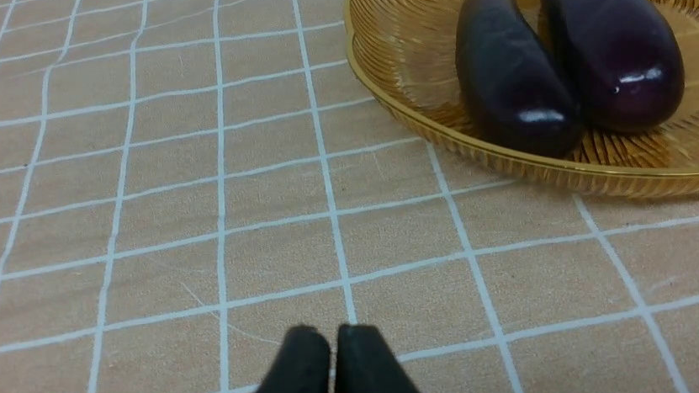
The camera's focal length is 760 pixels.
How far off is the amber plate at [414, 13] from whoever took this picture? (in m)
approximately 0.412 meters
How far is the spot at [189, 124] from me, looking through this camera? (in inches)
approximately 15.1 inches
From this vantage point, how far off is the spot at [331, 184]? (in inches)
approximately 13.2 inches
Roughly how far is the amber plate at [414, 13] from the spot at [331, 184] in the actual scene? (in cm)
approximately 12.9 centimeters
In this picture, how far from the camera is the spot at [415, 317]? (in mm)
approximately 273 millimeters
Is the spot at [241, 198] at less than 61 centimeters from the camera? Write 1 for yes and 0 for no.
1
